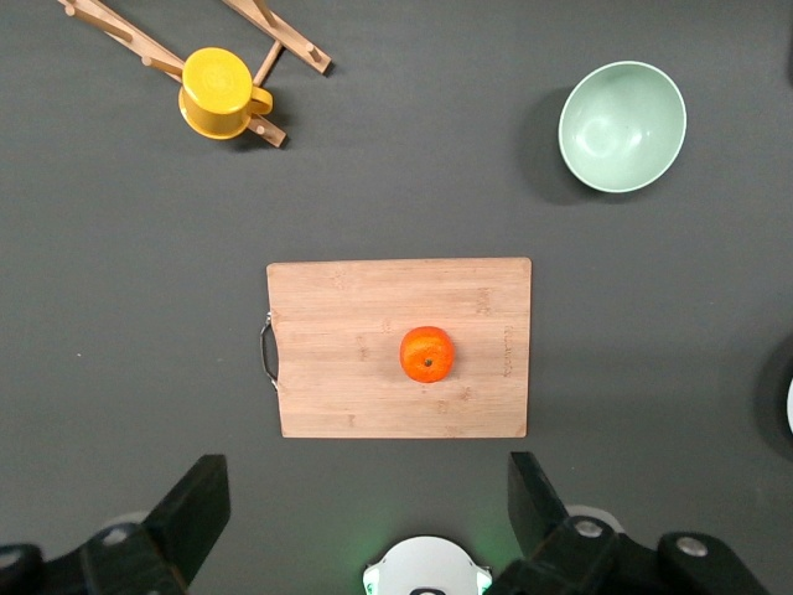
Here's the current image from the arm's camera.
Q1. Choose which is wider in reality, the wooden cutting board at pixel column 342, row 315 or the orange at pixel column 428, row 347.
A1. The wooden cutting board

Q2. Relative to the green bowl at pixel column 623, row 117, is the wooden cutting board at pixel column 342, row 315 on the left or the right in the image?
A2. Left

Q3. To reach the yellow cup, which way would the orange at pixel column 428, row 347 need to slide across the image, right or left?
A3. Left

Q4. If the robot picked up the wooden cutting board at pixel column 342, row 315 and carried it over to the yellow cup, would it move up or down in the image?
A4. Up

